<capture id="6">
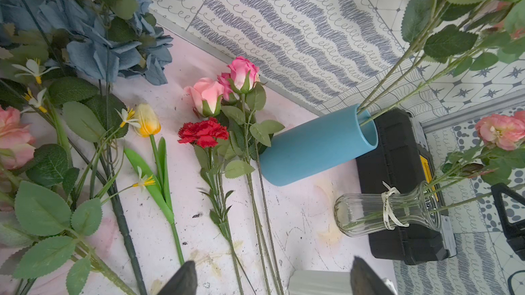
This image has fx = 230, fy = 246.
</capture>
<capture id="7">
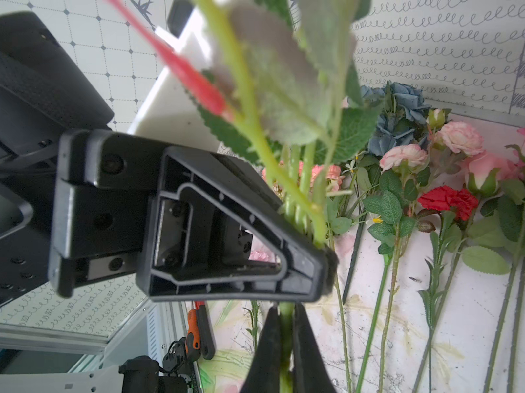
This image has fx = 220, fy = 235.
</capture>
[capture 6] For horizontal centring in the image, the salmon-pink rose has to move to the right.
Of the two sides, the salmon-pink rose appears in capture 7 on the right.
